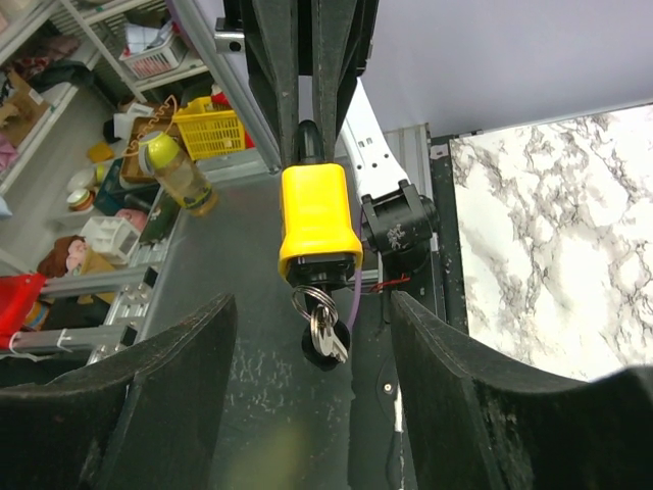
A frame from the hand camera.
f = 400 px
further back: the spot at (x=620, y=280) or the spot at (x=159, y=265): The spot at (x=159, y=265)
viewer distance to the black-headed key @ (x=327, y=338): 5.8 inches
the spot at (x=108, y=427) z distance from camera: 2.4 inches
the spot at (x=635, y=205) camera distance: 20.5 inches
the spot at (x=121, y=128) rearward offset from the spot at (x=424, y=340): 78.3 inches
distance camera to the spot at (x=366, y=290): 22.7 inches
range the black-headed key @ (x=327, y=338) to the spot at (x=366, y=290): 17.1 inches
